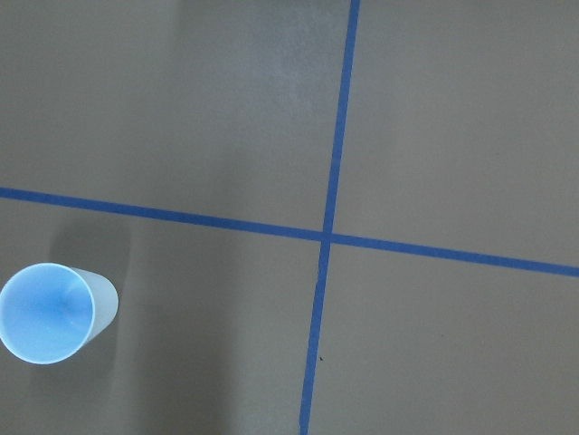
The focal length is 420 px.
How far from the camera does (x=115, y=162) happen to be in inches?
16.89

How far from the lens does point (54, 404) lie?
40.3 centimetres

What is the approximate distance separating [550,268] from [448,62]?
0.249 metres

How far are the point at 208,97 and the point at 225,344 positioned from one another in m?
0.256

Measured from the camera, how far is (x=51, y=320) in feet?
1.273

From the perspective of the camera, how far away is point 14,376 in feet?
1.323

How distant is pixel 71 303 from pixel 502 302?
43.9 centimetres

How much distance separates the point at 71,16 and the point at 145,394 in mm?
398

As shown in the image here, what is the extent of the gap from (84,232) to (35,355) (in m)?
0.133

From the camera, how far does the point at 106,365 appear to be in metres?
0.410

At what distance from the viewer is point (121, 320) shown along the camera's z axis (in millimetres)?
415

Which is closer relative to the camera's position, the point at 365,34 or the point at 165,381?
the point at 165,381

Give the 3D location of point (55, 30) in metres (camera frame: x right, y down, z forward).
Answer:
(-0.247, -0.196, 0.439)

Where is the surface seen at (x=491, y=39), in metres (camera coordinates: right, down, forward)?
(0.226, -0.197, 0.466)

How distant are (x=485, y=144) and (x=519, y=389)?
0.259 m

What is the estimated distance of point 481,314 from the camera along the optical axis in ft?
1.428

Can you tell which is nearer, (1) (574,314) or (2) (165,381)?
(2) (165,381)

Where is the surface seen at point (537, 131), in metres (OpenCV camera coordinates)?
(0.273, -0.093, 0.459)

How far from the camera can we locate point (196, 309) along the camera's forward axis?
1.376 feet

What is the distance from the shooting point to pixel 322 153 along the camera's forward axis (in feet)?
1.452
